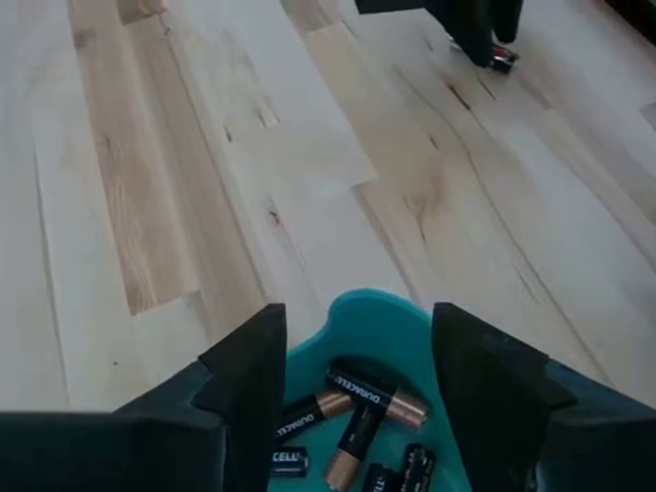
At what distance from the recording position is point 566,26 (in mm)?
337

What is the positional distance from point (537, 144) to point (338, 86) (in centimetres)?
14.3

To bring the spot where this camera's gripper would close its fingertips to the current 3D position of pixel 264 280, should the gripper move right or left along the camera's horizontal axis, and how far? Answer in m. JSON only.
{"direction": "left", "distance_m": 0.045}

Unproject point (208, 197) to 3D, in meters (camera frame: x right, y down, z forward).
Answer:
(-0.079, -0.032, 0.290)

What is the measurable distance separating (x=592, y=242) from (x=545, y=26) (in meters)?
0.182

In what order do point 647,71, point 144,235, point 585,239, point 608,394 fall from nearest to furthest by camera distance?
point 608,394
point 585,239
point 144,235
point 647,71

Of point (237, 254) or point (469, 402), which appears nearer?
point (469, 402)

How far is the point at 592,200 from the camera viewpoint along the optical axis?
27.1cm

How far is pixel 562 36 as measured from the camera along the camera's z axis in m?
0.332

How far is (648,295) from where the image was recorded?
24.3cm

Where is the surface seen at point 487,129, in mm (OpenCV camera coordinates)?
(107, -79, 300)

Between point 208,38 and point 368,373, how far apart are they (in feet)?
0.974

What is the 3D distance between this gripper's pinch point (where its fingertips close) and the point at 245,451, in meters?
0.047

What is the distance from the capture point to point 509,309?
0.245 m

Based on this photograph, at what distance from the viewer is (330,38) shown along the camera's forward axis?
34.9 cm

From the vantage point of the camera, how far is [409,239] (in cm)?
26.7

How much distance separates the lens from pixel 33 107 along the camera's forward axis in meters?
0.339

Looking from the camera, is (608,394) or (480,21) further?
(480,21)

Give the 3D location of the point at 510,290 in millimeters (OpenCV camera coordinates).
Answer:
(102, 25, 250)

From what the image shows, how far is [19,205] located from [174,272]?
131 millimetres

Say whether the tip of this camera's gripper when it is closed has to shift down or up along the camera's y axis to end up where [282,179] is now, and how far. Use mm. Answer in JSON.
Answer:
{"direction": "up", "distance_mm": 63}

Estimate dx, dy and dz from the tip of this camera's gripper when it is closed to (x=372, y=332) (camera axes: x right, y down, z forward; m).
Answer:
(0.012, 0.019, 0.087)

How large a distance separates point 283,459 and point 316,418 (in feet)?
0.080

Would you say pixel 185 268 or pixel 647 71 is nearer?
pixel 185 268

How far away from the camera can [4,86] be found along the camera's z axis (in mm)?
351

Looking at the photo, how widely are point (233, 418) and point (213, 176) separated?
9.98 inches

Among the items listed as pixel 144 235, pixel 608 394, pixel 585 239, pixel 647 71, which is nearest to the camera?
pixel 608 394
